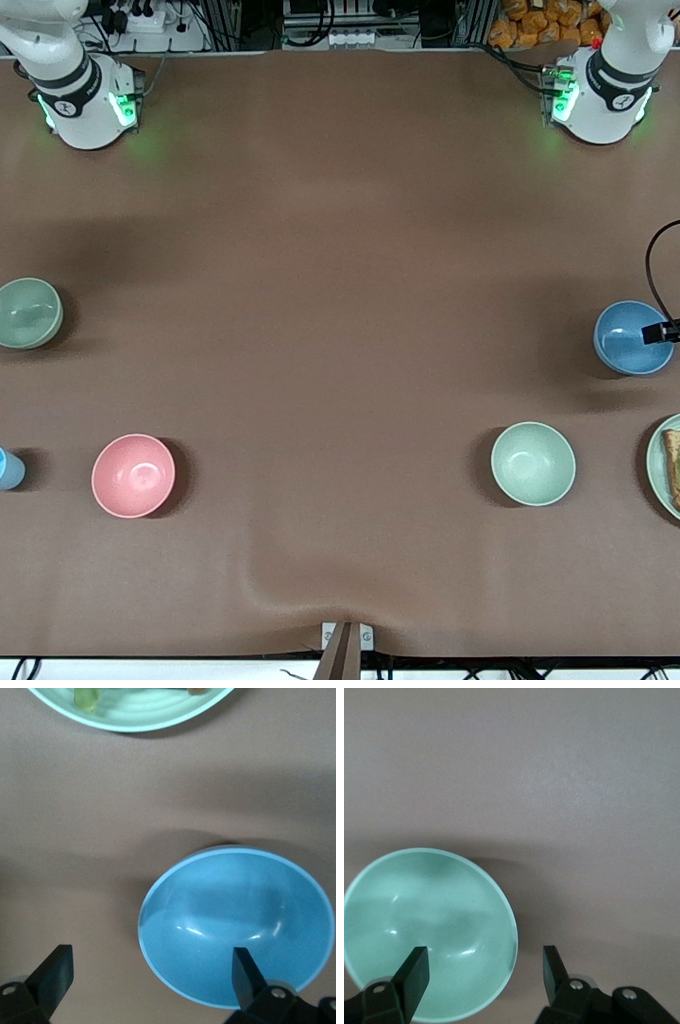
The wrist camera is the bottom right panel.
(1) How far must I translate sideways so my jaws align with the green bowl at (427,926)?
[1] left by 59 millimetres
[2] right by 59 millimetres
Solution: 1
(2) Along the approach direction, how far must the gripper still advance to reach the green bowl at (427,926)?
[1] 358 millimetres
[2] 221 millimetres
[3] 137 millimetres
[4] 85 millimetres
Solution: 4
